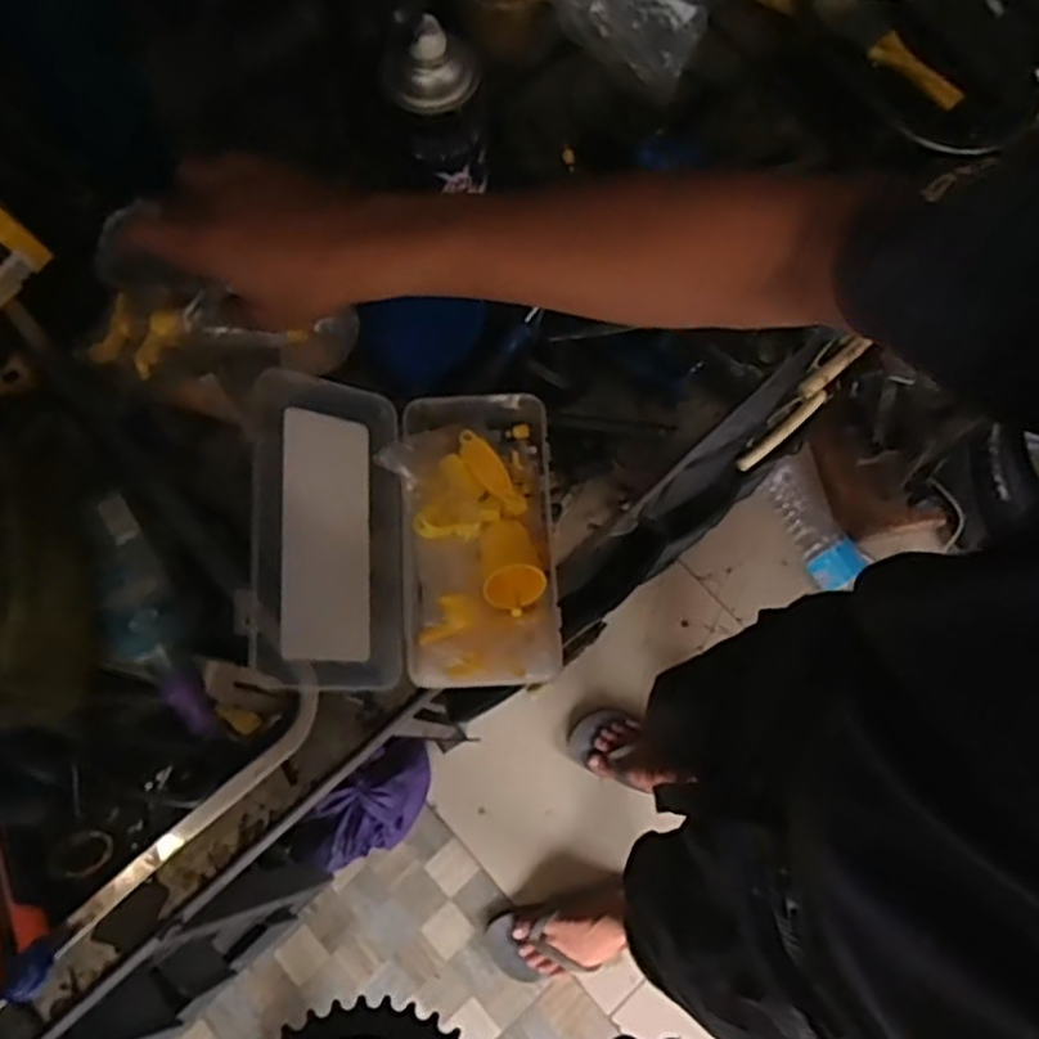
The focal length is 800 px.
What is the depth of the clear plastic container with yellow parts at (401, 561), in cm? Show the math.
Endpoints: (370, 391), (370, 691)
Real size ≈ 19.0 cm
Size in pixels = 691 − 391 = 300 px
Distance = focal length × real size / size in pixels = 800 × 19.0 / 300 = 50.7 cm
